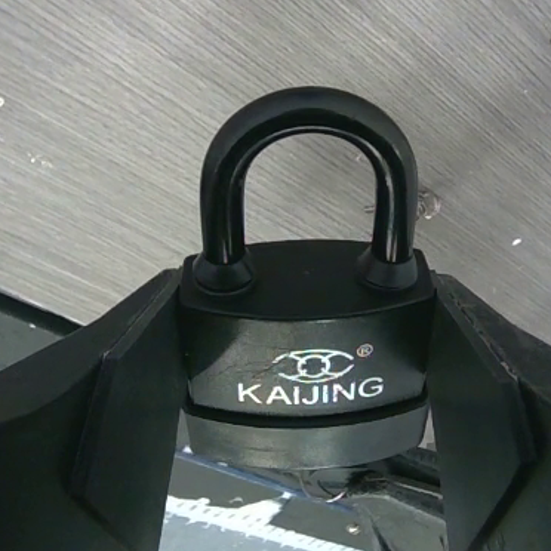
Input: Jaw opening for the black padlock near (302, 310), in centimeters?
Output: 5.2cm wide.
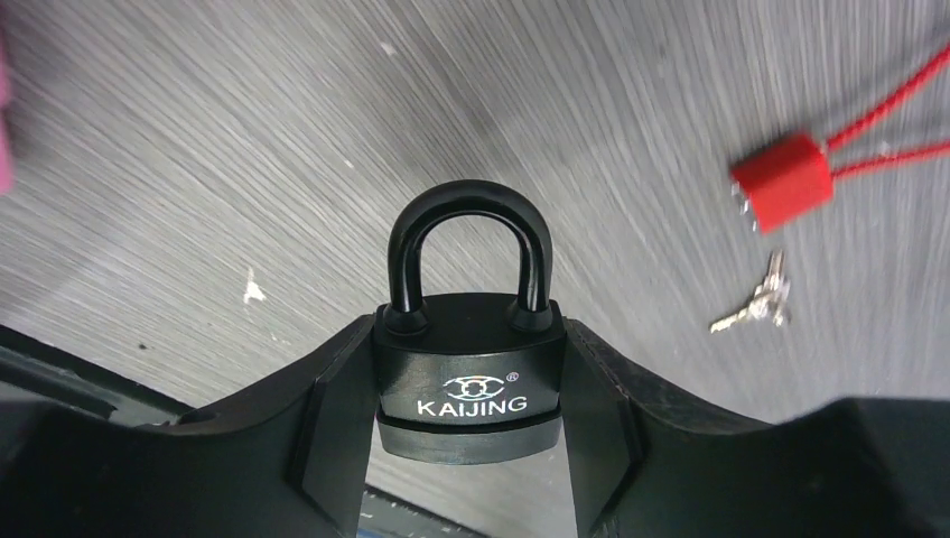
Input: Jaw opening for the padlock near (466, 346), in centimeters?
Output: 5.2cm wide.
